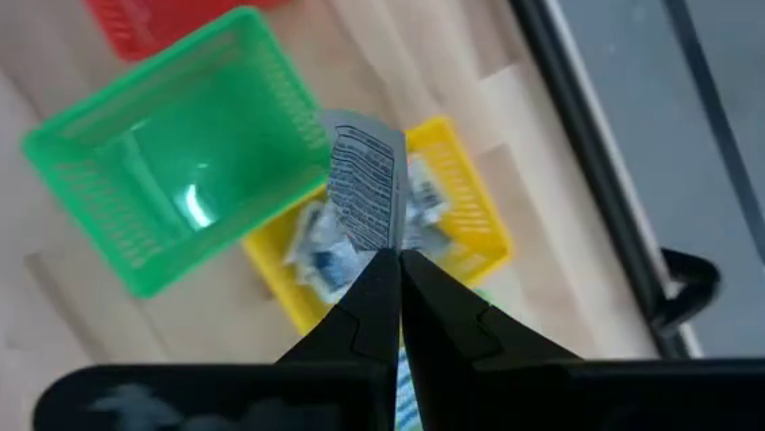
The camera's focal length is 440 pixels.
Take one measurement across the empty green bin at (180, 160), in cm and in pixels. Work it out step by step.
Real size ≈ 15.0 cm
Opposite edges: (77, 221), (300, 79)
Size in the image = sqrt((300 - 77)^2 + (221 - 79)^2) = 264 px
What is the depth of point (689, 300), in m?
0.386
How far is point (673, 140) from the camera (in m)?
1.419
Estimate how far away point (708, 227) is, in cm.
147.2
